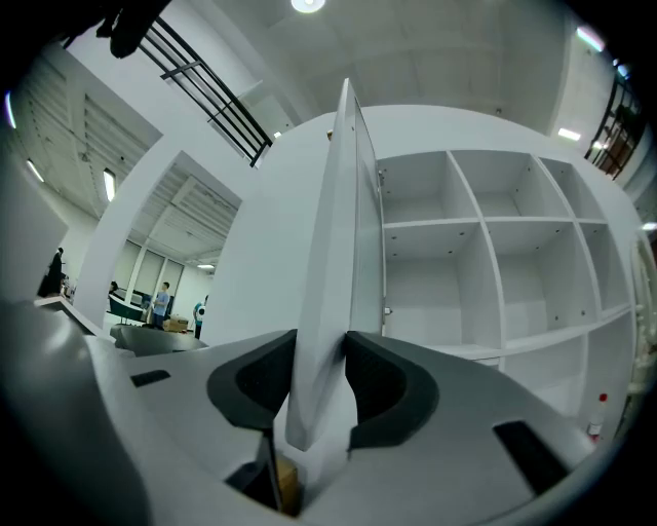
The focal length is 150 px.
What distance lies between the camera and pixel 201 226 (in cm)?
222.4

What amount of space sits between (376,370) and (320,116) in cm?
249.3

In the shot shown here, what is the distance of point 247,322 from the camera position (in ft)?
2.59

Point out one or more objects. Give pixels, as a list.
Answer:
- cabinet door [344, 204]

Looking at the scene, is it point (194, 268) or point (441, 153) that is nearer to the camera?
point (441, 153)

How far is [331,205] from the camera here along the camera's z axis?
11.1 cm

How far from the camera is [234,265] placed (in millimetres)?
1047

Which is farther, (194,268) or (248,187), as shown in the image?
(194,268)

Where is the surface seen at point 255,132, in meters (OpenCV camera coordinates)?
(-1.077, -1.897, 1.818)

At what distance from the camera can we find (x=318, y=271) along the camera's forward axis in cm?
9.8

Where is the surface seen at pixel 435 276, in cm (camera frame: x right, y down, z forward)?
(39.2, 6.6, 49.2)

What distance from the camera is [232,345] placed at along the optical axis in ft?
0.20

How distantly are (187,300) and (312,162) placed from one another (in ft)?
21.05

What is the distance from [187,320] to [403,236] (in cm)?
704.1

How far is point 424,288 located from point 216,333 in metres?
1.24

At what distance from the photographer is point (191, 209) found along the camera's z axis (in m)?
1.82

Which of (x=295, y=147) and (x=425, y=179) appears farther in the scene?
(x=295, y=147)

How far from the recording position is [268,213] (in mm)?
1099
